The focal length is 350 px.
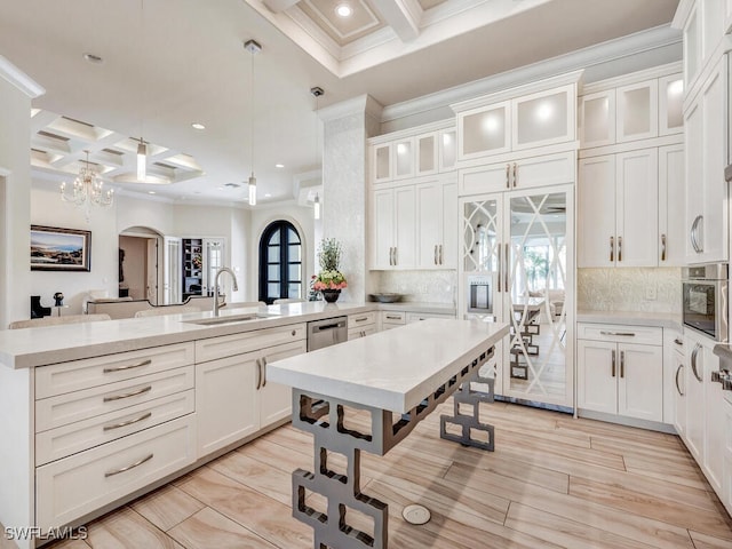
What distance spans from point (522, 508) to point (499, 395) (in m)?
1.55

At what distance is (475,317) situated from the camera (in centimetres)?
337

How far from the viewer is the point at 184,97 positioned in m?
4.11

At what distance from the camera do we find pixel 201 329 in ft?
7.13

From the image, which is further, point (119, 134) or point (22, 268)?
point (119, 134)

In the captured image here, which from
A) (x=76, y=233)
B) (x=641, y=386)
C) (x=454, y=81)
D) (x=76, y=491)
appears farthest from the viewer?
(x=76, y=233)

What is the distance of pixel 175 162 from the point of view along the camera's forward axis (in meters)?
6.96

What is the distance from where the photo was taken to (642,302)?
3100 millimetres

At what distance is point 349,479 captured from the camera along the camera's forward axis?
1301 mm

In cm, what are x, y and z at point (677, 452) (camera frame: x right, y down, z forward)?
(211, 120, 239)

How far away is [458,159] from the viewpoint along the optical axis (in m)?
3.44

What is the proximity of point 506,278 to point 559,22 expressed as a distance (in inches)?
84.3

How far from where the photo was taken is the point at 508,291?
322 centimetres

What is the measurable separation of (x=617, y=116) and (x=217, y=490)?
3.99 m

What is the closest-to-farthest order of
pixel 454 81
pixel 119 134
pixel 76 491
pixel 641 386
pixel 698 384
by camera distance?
pixel 76 491 → pixel 698 384 → pixel 641 386 → pixel 454 81 → pixel 119 134

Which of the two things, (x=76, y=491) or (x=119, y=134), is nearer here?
(x=76, y=491)

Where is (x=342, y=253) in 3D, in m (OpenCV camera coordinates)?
(-0.29, -0.26, 4.36)

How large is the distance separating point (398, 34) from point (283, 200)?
6861mm

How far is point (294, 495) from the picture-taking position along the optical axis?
1.44 meters

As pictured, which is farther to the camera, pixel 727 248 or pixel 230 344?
pixel 230 344

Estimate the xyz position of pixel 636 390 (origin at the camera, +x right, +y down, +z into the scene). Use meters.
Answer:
(2.08, 0.89, 2.71)

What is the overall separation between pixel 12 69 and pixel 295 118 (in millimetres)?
2792

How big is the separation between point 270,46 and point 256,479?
3.40 metres
